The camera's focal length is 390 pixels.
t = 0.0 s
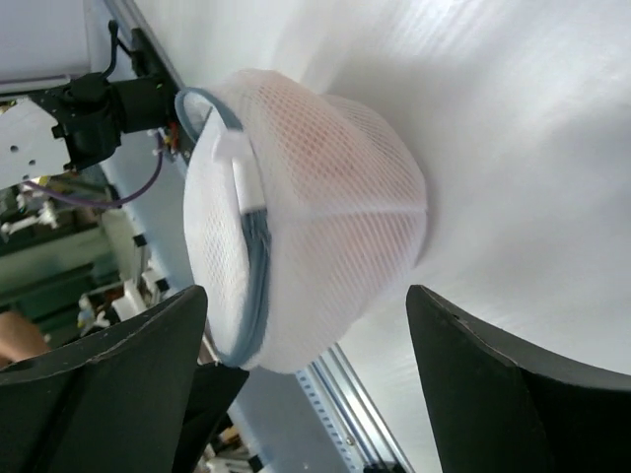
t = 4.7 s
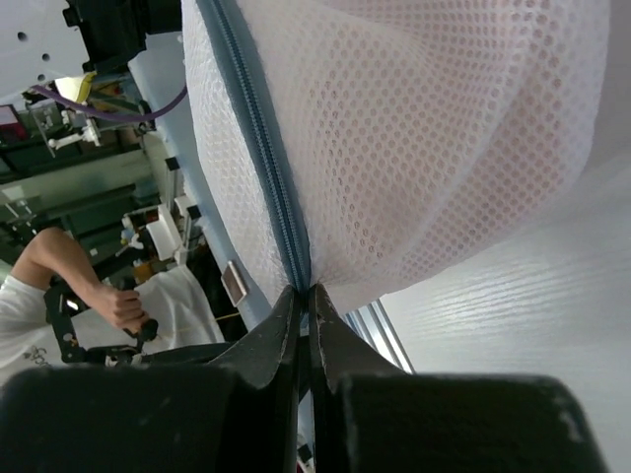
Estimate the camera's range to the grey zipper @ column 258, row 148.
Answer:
~12.4cm
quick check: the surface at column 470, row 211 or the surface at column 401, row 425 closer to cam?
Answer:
The surface at column 401, row 425
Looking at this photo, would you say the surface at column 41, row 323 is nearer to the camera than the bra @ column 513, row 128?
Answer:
No
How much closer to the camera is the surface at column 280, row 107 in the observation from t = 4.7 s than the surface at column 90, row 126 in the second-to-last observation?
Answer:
29.5cm
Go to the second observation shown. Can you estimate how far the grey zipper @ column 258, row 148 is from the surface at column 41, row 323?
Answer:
~113.0cm
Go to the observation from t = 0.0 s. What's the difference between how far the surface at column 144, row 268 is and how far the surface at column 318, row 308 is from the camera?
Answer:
~77.1cm
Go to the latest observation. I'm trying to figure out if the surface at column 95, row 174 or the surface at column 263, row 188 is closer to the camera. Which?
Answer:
The surface at column 263, row 188
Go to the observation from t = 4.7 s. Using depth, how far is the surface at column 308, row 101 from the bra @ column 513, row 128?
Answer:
~7.5cm
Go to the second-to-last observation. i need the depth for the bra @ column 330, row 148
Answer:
~17.8cm
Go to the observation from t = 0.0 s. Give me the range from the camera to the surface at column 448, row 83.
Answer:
~20.6cm
